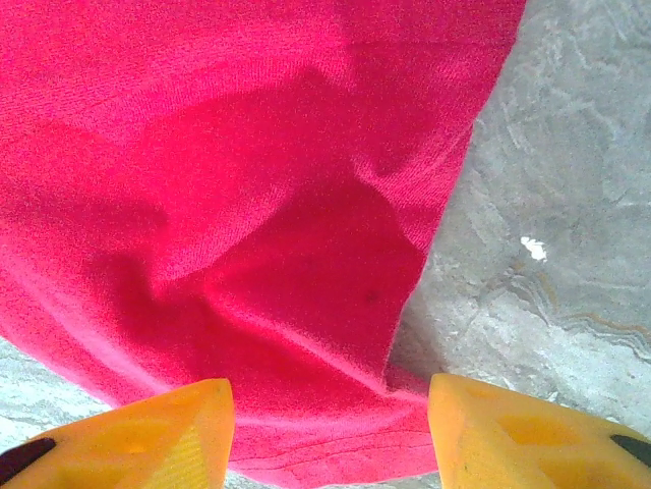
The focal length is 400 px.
depth of pixel (540, 361) - 119 mm
pixel (5, 185) depth estimate - 110 mm
straight-line distance pixel (314, 453) to pixel (341, 189) - 94 mm
pixel (320, 373) distance to camera - 122 mm
depth reading for pixel (449, 54) - 89 mm
